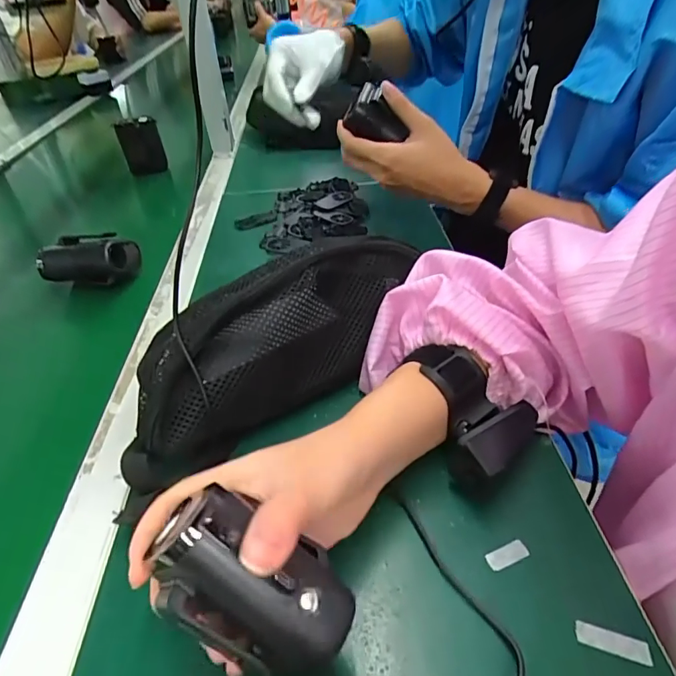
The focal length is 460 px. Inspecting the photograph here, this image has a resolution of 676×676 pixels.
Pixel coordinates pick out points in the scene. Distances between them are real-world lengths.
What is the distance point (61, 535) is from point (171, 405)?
0.346 ft

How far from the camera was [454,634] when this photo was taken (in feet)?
0.78

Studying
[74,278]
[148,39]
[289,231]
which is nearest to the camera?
[74,278]

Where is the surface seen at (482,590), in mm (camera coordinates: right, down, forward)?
(80, 139, 252)

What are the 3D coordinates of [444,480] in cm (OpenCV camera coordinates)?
(6.9, 9.2, 29.5)

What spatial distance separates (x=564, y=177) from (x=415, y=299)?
0.32 m

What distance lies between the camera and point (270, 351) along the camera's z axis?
32.1 cm

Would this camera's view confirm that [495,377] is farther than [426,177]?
No

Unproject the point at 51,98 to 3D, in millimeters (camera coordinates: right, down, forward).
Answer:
(-790, -663, 1259)

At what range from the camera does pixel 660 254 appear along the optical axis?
8.56 inches

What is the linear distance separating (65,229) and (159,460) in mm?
1289

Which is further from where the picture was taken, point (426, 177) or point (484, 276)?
point (426, 177)

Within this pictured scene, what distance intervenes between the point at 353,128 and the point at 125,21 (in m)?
2.39

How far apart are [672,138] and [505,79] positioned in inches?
10.77

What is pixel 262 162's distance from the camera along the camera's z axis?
2.638ft

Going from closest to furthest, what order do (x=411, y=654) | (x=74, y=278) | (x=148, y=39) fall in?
(x=411, y=654), (x=74, y=278), (x=148, y=39)

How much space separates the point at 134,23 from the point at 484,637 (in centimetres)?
279.7

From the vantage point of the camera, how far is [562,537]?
274mm

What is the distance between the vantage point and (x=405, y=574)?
0.26 meters

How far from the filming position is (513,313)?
1.035 ft

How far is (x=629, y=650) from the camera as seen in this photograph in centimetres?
22.6

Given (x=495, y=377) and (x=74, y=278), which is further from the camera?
(x=74, y=278)

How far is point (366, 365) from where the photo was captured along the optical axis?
34.3cm
